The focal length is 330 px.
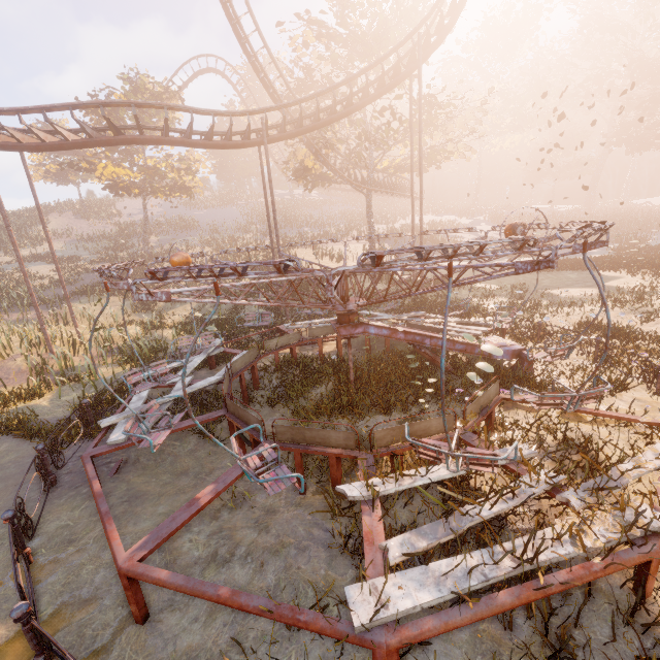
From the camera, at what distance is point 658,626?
3.48m

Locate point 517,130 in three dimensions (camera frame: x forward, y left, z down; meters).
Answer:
(48.53, -27.53, -29.35)

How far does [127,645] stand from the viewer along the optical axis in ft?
13.0

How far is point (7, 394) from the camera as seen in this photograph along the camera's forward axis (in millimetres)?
10758

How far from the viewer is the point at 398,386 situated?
350 inches

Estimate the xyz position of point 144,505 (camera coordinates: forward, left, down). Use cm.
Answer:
(625, 351, 333)

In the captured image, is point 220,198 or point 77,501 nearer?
point 77,501

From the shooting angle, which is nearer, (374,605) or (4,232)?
(374,605)

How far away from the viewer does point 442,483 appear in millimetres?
4773

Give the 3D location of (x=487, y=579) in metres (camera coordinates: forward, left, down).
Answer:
(3.35, -1.60, 2.53)

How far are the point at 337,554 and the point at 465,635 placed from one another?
171 cm

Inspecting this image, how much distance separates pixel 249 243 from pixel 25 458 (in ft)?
107

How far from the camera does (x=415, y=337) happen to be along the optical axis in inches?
345

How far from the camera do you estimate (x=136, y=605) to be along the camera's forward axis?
13.3ft

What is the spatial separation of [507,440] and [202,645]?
5652mm

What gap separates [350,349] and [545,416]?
4.65 meters

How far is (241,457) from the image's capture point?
4.23 metres

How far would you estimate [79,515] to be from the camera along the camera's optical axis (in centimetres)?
602

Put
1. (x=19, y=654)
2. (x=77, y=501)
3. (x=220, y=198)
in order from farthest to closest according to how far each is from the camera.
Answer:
(x=220, y=198), (x=77, y=501), (x=19, y=654)

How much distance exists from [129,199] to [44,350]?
57.9 meters

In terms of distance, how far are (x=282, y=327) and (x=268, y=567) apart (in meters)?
9.84

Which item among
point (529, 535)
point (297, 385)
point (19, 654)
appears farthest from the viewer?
point (297, 385)

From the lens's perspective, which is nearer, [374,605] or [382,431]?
[374,605]
